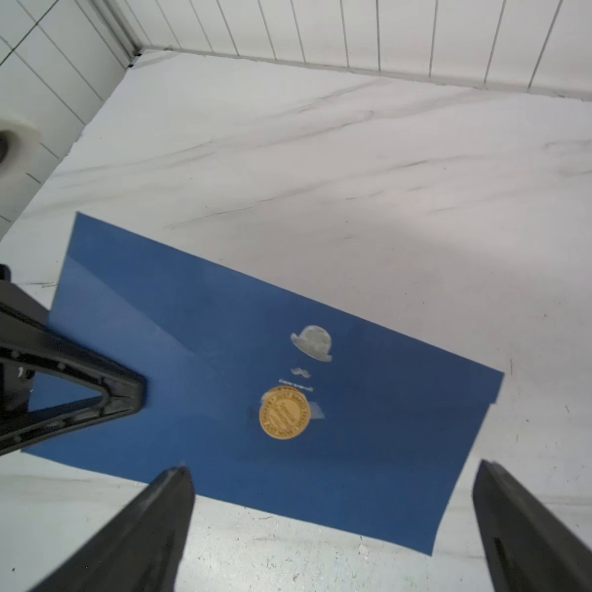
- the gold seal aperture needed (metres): 0.023
